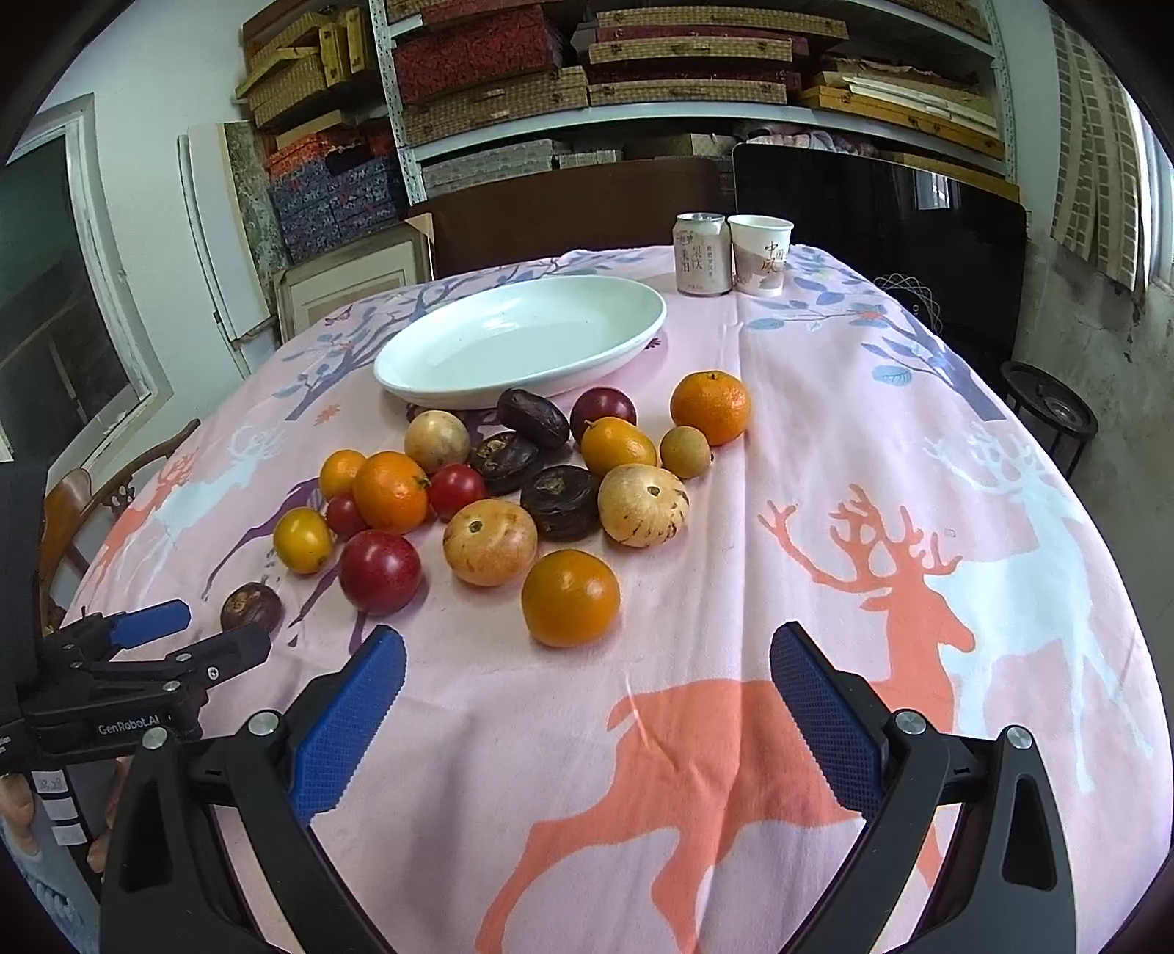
### Width of the pale round fruit at (642, 501) please. (in inches)
1.6

### Estimate how far from the lens the white plate is. (in inches)
15.7

### Which is at less depth: the dark brown fruit at (560, 494) or the paper cup?
dark brown fruit

